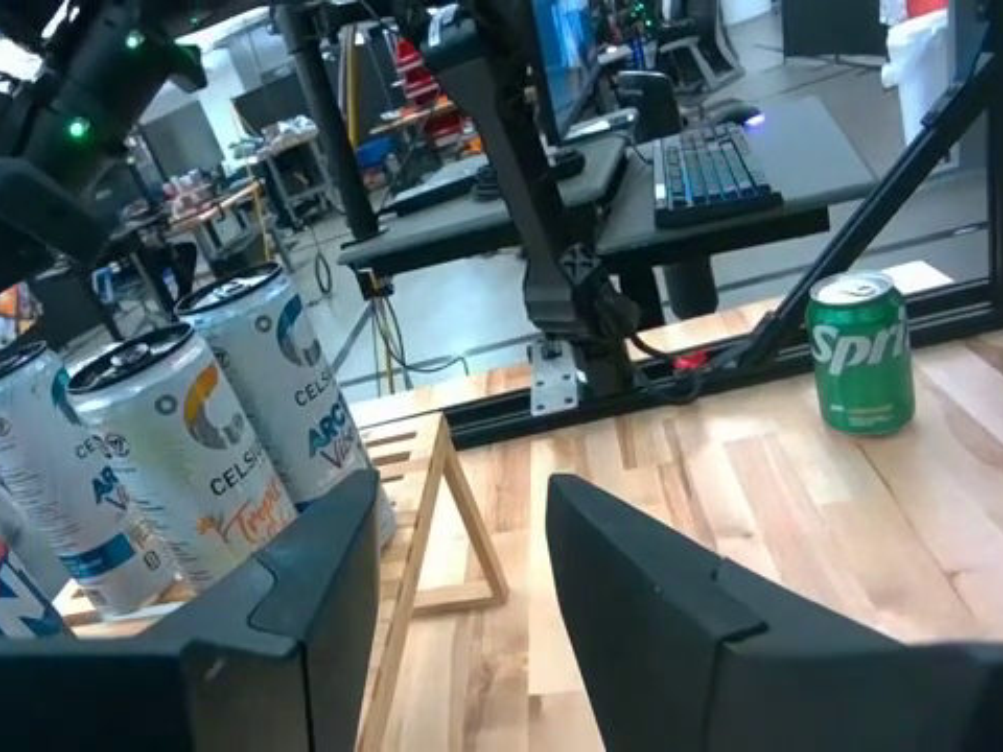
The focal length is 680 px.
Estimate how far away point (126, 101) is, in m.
0.386
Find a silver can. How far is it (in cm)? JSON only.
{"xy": [245, 312], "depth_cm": 29.7}
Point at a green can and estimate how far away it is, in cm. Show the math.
Pixel: (853, 312)
Edges: (852, 271), (868, 434)
Size in pixels = √((868 - 852)² + (434 - 271)²) = 164 px
True size ≈ 13.1 cm
Distance from the camera = focal length × true size / size in pixels = 680 × 13.1 / 164 = 54.3 cm
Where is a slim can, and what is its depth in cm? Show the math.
Pixel: (153, 397)
Edges: (128, 488), (243, 412)
Size in pixels = √((243 - 128)² + (488 - 412)²) = 138 px
True size ≈ 5.3 cm
Distance from the camera = focal length × true size / size in pixels = 680 × 5.3 / 138 = 26.1 cm
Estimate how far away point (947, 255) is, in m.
2.233
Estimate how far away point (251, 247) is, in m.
4.548
